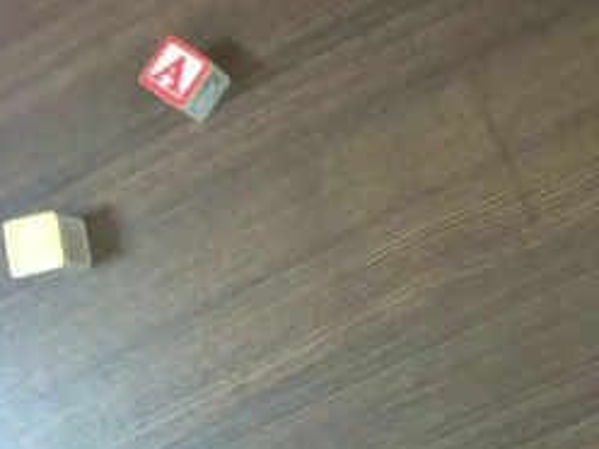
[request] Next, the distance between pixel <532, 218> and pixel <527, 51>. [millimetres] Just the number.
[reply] 93
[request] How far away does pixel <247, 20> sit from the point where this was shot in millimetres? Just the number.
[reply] 461
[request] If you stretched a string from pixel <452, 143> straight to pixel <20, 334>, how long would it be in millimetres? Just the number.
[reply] 265
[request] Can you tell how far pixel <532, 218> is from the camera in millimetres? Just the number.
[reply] 406
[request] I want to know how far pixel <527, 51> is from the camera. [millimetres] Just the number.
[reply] 418
